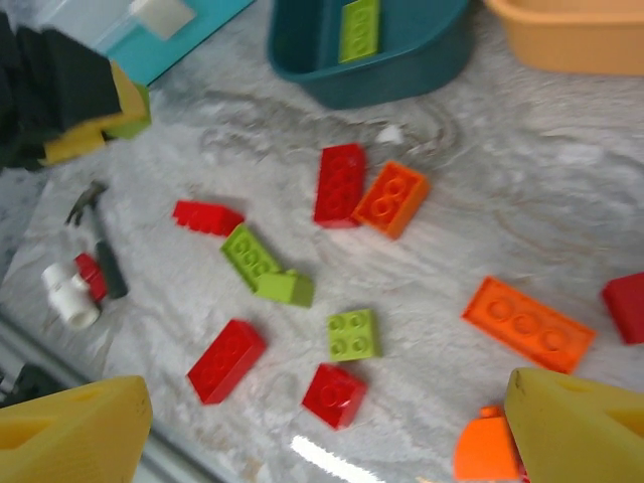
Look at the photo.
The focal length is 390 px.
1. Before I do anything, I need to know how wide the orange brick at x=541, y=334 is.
3.0 cm
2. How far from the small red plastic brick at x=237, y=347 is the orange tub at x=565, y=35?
29.6 cm
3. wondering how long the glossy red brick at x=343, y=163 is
6.6 cm
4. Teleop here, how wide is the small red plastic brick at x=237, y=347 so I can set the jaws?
3.5 cm
